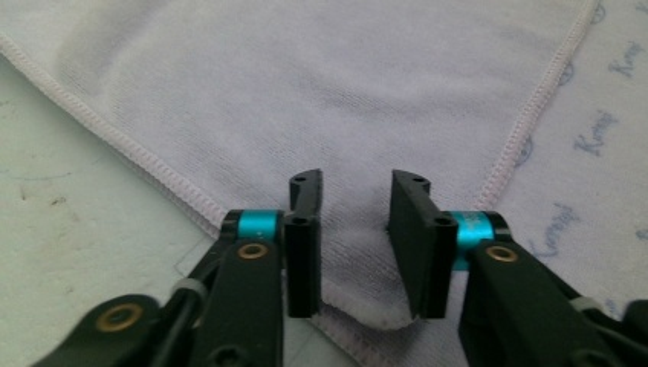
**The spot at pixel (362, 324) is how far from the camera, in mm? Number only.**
82

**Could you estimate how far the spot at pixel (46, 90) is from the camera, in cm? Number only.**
13.2

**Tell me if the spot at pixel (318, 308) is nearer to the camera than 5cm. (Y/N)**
N.

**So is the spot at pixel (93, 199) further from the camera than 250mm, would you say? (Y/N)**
N.

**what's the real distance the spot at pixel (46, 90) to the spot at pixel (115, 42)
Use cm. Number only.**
3.7

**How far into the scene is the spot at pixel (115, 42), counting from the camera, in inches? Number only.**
6.0

